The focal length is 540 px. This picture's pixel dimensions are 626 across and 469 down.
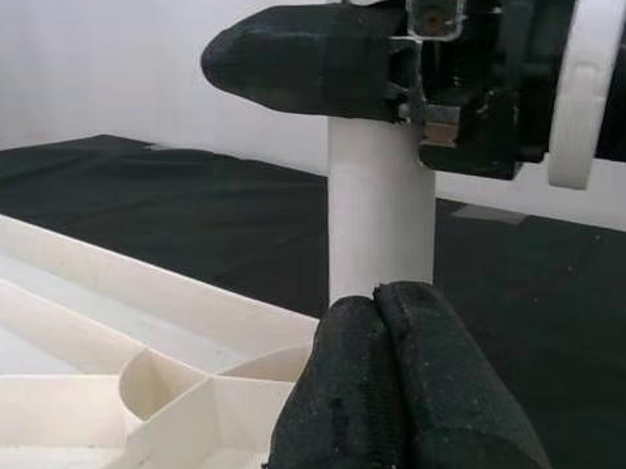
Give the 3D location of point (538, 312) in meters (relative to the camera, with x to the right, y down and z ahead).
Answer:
(0.163, 0.056, 0.375)

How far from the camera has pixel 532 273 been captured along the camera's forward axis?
1.415ft

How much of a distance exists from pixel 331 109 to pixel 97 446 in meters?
0.151

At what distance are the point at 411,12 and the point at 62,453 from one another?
0.192m

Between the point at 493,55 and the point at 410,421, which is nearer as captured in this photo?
the point at 410,421

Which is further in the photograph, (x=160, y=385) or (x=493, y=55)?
(x=160, y=385)

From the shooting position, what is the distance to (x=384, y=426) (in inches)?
2.41

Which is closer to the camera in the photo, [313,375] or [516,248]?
[313,375]

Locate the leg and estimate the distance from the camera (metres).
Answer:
[379,223], 0.183 metres

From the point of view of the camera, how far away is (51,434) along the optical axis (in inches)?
7.96

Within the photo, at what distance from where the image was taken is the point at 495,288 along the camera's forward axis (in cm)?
40.9

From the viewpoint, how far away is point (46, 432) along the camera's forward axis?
203mm

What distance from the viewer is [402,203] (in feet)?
0.588

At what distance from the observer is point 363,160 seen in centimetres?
17.3

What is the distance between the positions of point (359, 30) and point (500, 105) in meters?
0.041

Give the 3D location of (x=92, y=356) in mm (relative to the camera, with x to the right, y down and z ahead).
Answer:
(-96, 54, 237)

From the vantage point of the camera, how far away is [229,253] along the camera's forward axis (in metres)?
0.504
